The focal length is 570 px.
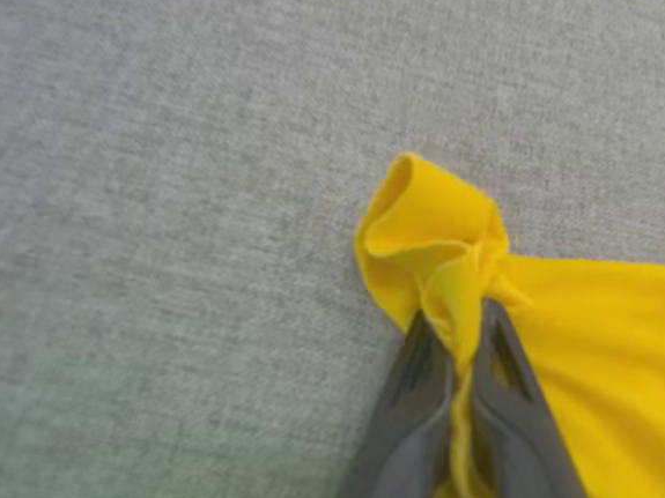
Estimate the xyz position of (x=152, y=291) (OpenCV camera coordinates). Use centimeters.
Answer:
(-2.8, 0.7, 9.6)

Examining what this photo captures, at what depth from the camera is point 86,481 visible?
0.09 meters

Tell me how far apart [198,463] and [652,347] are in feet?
0.26

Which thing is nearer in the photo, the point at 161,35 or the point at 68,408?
the point at 68,408

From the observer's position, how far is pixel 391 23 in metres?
0.12

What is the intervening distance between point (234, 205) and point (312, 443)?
0.141ft

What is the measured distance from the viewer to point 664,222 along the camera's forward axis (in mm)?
106

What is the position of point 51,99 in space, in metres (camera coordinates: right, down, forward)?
(-0.049, -0.026, 0.111)

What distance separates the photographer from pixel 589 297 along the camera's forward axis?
0.324ft

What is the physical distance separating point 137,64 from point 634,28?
0.11 m

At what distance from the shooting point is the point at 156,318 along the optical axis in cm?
9.4

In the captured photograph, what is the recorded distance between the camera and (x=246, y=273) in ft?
0.32

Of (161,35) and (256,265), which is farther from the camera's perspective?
(161,35)

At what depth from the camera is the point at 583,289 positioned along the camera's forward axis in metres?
0.10

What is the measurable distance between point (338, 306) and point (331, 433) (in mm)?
21

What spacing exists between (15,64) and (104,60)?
1.5 cm

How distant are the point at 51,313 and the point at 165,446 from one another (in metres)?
0.03

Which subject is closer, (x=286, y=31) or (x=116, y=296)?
(x=116, y=296)

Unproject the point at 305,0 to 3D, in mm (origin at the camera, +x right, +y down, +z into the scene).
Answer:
(-5, -53, 126)

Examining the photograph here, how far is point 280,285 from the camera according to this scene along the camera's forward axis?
0.10 m

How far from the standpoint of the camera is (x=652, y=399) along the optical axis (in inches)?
3.50
